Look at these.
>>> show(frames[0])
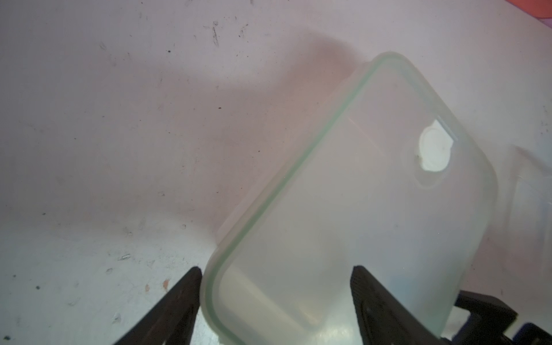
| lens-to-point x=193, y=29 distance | 168 millimeters |
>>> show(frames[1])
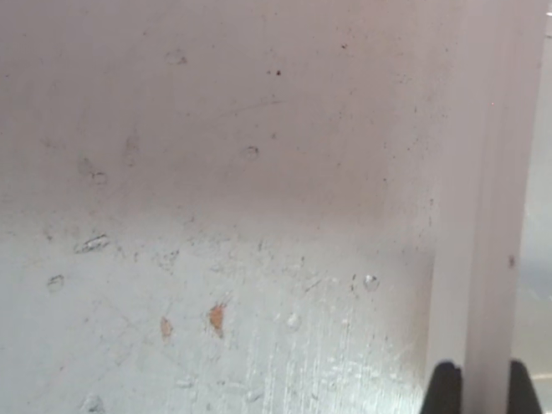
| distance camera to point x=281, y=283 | 162 millimeters |
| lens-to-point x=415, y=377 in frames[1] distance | 162 millimeters |
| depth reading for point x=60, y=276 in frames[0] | 129 millimeters |
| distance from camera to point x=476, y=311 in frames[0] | 149 millimeters |
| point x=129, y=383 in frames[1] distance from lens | 172 millimeters |
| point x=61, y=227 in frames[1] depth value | 166 millimeters |
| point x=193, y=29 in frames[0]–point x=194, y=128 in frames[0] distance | 83 millimeters |
